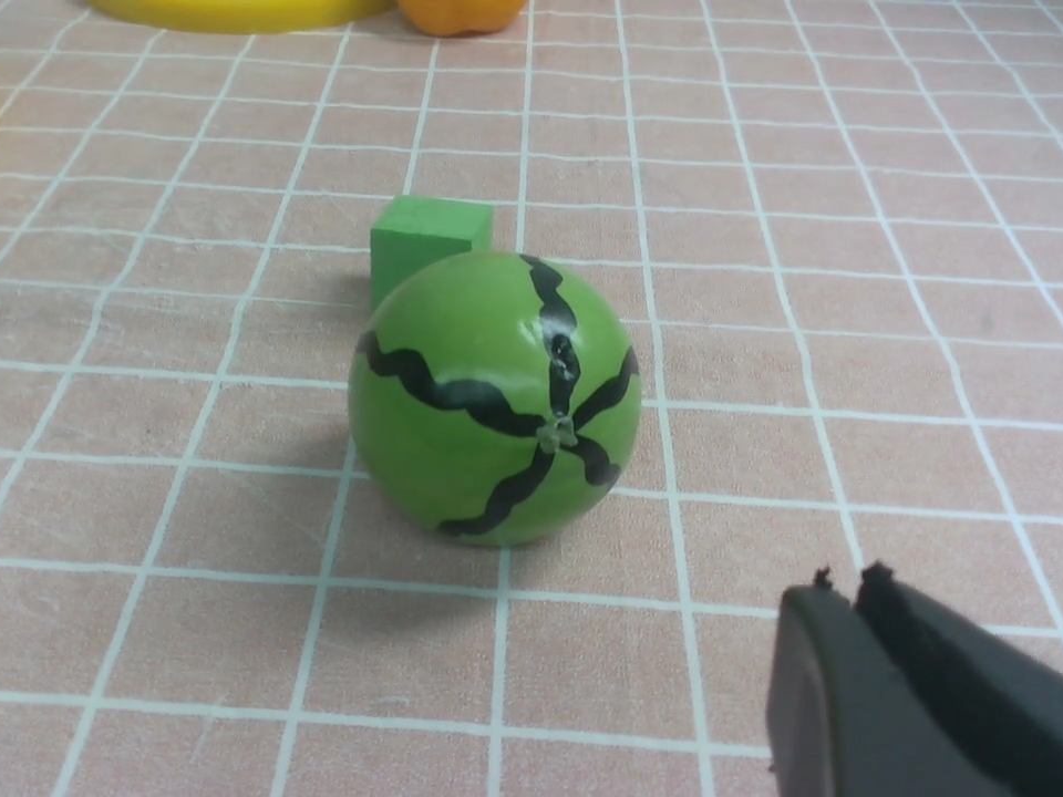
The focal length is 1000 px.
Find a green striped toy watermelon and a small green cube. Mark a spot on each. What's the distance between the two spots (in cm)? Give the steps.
Green striped toy watermelon: pixel (495, 399), depth ~ 20.1 cm
Small green cube: pixel (429, 238), depth ~ 27.3 cm
Offset across the image ~ 4.6 cm
Depth offset = 27.3 - 20.1 = 7.2 cm
Distance = sqrt(offset across the image**2 + depth offset**2) = sqrt(4.6**2 + 7.2**2) = 8.5 cm
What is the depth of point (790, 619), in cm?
11.1
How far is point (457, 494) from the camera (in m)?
0.213
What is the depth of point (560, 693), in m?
0.216
